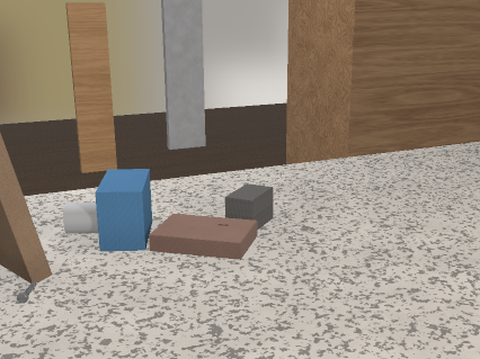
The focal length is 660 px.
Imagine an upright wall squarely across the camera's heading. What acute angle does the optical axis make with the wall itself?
74 deg
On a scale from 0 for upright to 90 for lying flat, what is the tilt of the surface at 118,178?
90 deg
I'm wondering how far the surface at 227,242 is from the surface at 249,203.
8 centimeters
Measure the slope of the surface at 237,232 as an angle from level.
0 deg
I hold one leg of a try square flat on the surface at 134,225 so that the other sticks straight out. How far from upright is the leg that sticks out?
90 deg
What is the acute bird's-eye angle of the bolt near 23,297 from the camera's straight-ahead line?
4 deg
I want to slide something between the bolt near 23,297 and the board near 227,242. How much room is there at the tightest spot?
13 centimeters
